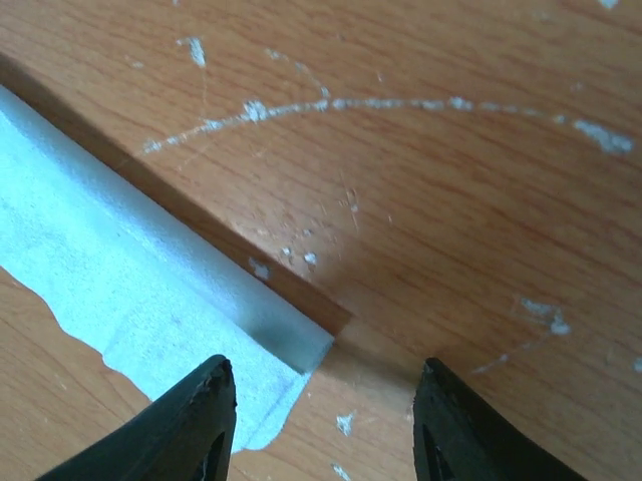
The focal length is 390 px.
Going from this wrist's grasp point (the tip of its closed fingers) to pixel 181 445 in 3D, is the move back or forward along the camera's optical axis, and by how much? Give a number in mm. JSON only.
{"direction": "back", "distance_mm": 31}

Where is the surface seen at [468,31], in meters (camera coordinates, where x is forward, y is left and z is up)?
(0.076, -0.029, 0.040)

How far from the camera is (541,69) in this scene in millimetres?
73

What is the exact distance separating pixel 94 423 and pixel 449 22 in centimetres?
17.2

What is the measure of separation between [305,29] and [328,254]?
0.051 m

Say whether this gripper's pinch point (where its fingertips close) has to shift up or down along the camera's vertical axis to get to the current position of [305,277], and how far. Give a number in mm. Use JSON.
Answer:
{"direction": "up", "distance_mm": 23}

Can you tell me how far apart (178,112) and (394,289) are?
0.234ft

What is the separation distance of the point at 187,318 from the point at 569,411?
0.331 ft

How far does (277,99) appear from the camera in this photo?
92 mm

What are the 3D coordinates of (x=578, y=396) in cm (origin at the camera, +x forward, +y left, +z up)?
(8.5, -5.6, -3.5)

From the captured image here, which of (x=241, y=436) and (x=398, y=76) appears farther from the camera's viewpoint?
(x=241, y=436)

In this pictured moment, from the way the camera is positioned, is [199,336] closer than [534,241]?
No

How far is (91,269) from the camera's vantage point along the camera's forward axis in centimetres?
12.5

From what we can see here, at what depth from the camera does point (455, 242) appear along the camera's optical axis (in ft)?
0.282

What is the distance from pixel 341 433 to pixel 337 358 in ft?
0.077

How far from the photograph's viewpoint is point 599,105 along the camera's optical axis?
71 millimetres

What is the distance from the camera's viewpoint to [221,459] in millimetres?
84

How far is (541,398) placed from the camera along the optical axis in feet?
0.288

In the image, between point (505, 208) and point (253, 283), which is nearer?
point (505, 208)

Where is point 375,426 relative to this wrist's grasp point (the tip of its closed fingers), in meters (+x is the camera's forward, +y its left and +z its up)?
(0.009, -0.013, -0.018)

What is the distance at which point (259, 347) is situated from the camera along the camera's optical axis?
0.110m

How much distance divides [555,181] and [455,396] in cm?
4.6

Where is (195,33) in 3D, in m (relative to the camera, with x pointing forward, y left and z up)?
(0.095, 0.031, 0.050)

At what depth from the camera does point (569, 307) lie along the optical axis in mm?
81

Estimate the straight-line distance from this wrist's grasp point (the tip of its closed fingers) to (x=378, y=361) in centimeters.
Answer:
1.4
